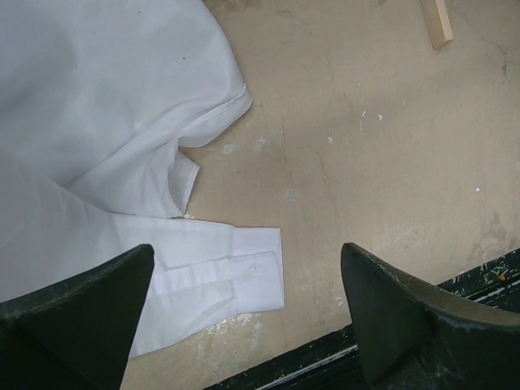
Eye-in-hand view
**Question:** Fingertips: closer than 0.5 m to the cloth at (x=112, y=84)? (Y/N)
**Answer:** Y

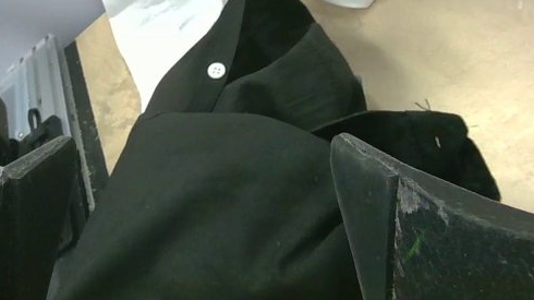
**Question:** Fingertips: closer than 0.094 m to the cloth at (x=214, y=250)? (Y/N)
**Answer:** Y

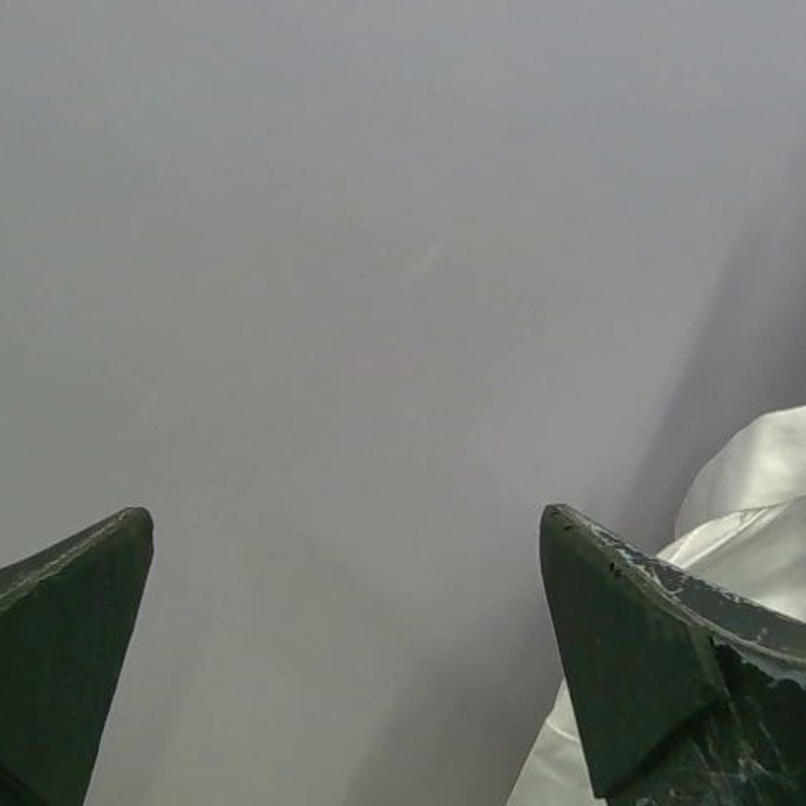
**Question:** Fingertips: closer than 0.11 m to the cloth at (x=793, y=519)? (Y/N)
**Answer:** N

